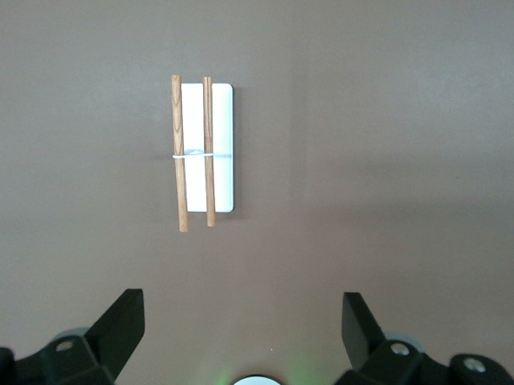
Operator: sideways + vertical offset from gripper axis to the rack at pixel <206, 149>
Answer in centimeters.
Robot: 8.5 centimeters left, then 8.4 centimeters up
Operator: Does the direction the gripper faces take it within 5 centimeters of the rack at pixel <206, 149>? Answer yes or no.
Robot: no
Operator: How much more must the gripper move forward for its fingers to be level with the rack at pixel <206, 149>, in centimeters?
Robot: around 39.6 centimeters
